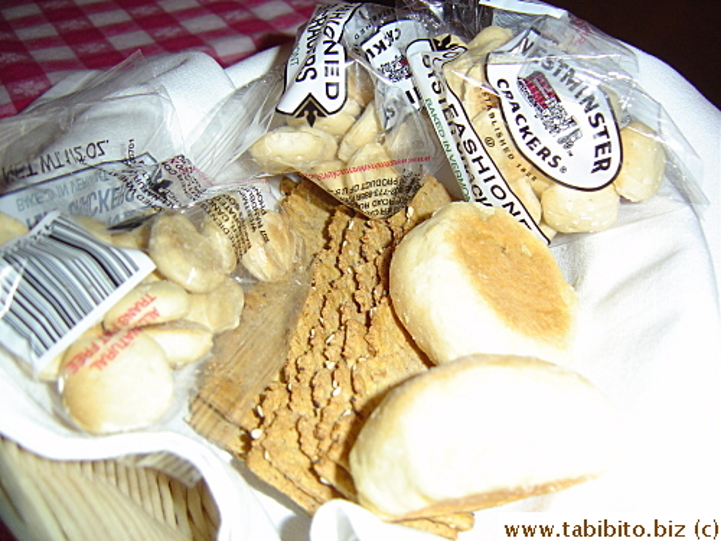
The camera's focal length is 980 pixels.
depth check: the point at (224, 429) beyond the bread roll half at (480, 436)? Answer yes or no.

Yes

What's the depth to the point at (527, 332), in centimeters? Number only.

25.5

Of the point at (222, 121) and the point at (554, 440), which lies nearer to the camera?

point at (554, 440)

What's the 3D distance the point at (224, 429) to the bread roll half at (480, 436), in centimeters? Number only.

7.5

Say how far the point at (222, 121) is from the point at (527, 332). Answer in centimeters. Number only.

12.9

